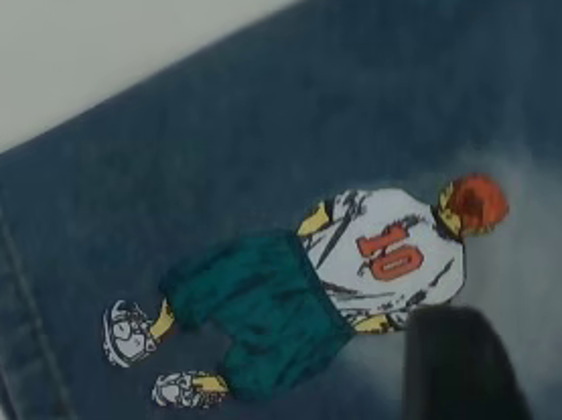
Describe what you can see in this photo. A piece of blue denim clothing lies on a pale surface, with a cartoon figure printed on it. The figure has red hair, a white shirt with a red number 10, green shorts and white shoes. A dark gripper finger shows at the bottom right.
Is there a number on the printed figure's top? Yes, there is.
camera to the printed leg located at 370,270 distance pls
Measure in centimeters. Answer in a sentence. The camera is separated from the printed leg located at 370,270 by 49 cm.
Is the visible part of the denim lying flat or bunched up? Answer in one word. Flat
